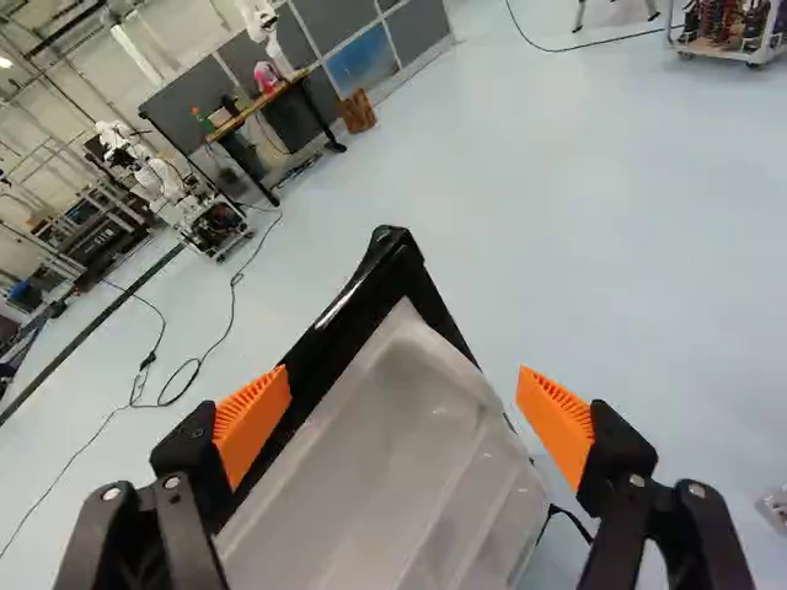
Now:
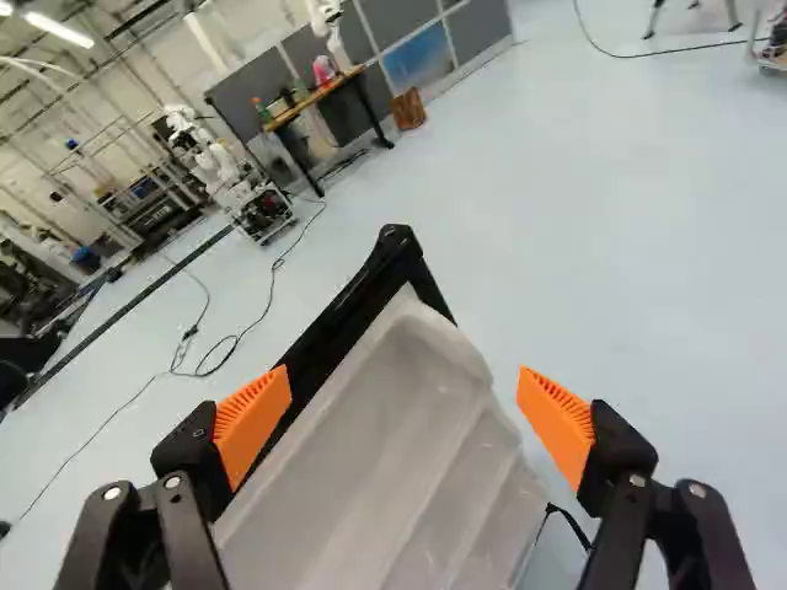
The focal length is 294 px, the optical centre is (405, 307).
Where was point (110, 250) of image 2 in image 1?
[50, 282]
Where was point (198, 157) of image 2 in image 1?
[138, 175]
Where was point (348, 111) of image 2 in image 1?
[295, 116]
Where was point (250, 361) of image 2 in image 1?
[216, 384]
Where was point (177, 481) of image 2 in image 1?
on the gripper
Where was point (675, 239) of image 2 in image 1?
[614, 218]
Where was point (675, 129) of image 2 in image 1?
[607, 116]
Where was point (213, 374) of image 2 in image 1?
[177, 401]
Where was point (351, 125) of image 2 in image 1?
[300, 131]
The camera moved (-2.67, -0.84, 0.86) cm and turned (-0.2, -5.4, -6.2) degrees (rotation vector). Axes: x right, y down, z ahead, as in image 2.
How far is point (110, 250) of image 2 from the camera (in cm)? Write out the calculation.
Same point in image 1: (50, 282)
Lens distortion: too large to triangulate
Depth by eye: about 535.0 cm
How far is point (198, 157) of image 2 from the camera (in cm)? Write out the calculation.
Same point in image 1: (138, 175)
Lens distortion: small
Corrected for the turn = (138, 175) rotated by (0.2, 5.4, 6.2) degrees = (198, 159)
Disparity in y = 159 - 157 = 2 px, too small to triangulate
Depth by eye: about 231.9 cm
